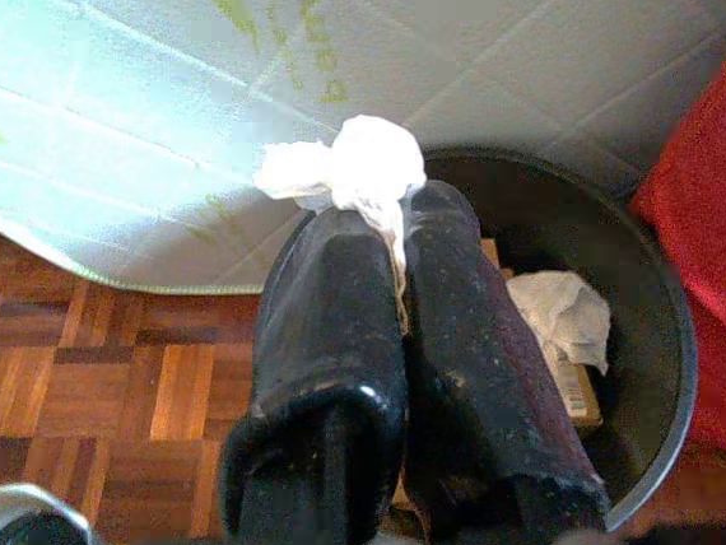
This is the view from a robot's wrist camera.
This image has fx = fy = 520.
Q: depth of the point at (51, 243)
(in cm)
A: around 58.2 cm
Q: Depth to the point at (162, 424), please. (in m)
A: around 0.725 m
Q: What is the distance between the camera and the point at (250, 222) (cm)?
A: around 52.7 cm
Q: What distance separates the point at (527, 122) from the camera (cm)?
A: around 38.3 cm
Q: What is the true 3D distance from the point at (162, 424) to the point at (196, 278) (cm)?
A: around 22.5 cm
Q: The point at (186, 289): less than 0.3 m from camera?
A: no
